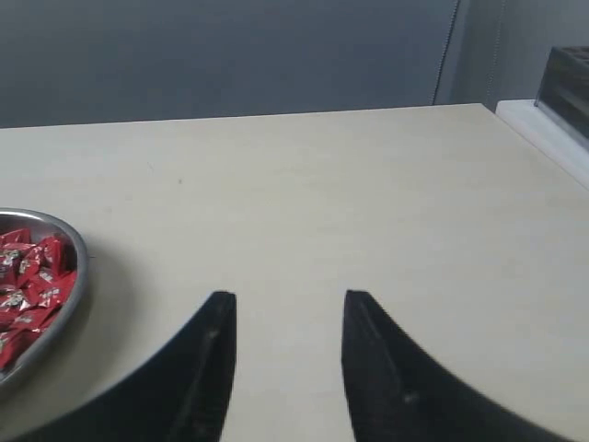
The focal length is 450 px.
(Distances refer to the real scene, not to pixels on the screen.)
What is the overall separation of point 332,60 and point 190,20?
0.926 ft

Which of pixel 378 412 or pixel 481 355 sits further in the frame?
pixel 481 355

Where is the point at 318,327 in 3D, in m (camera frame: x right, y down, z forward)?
(0.020, 0.095, 0.346)

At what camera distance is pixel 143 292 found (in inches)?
14.83

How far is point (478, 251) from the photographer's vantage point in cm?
41.6

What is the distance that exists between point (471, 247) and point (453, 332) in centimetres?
10.8

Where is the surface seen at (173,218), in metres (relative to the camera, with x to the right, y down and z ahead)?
(-0.122, 0.017, 0.462)

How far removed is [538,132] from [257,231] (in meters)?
0.406

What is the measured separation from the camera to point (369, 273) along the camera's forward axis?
393mm

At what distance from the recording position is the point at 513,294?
1.221ft

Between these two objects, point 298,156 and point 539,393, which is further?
point 298,156

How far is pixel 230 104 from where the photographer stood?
0.909 m

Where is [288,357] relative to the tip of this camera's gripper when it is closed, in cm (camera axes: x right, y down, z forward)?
(-0.3, 7.9, 20.3)

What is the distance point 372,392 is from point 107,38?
0.840 m

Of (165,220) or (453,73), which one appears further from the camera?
(453,73)

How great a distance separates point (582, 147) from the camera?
56.1 cm

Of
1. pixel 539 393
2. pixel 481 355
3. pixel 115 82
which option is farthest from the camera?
pixel 115 82

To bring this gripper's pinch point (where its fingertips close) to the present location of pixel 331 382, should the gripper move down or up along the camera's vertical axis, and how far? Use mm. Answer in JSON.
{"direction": "down", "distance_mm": 89}

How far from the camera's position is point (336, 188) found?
507 mm

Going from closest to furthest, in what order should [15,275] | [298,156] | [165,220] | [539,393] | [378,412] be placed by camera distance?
[378,412] < [539,393] < [15,275] < [165,220] < [298,156]

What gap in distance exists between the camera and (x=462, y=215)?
461 millimetres

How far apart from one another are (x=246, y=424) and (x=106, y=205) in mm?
292

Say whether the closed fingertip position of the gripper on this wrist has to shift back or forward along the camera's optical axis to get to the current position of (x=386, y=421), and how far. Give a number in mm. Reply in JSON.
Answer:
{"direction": "back", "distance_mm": 42}

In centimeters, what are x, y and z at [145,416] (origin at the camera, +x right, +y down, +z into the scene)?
(-2.1, 3.0, 6.4)

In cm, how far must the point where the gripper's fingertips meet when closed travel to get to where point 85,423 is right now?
6.5

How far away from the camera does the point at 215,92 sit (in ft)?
2.914

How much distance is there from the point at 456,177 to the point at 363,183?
0.109 metres
